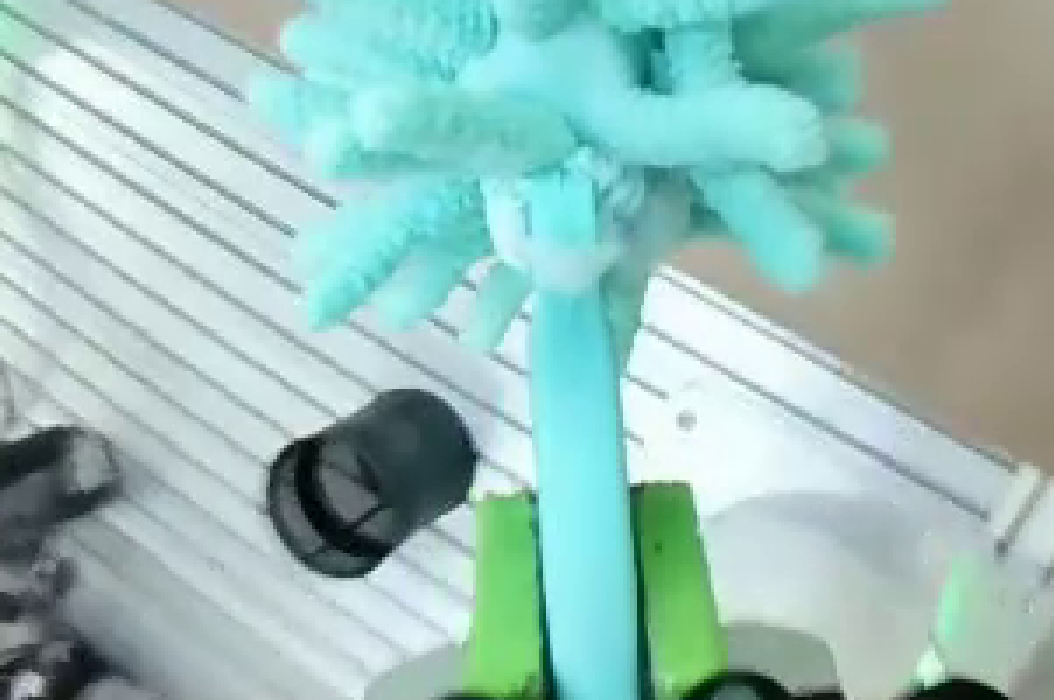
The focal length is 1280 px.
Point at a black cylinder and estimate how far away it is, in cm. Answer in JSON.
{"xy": [376, 477], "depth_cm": 58.5}
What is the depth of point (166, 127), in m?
0.686
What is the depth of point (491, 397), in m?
0.608
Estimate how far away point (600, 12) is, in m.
0.113
